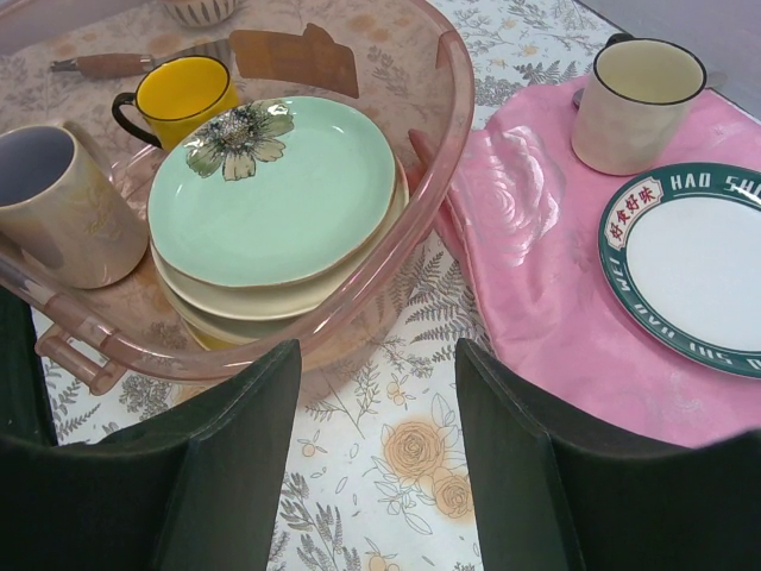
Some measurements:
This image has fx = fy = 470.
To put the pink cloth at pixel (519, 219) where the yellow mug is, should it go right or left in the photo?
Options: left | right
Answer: left
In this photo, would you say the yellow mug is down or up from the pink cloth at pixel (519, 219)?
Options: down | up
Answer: up
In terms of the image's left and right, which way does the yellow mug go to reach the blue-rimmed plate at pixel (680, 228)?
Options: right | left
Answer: right
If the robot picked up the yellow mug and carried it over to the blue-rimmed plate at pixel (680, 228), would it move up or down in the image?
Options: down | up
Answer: down
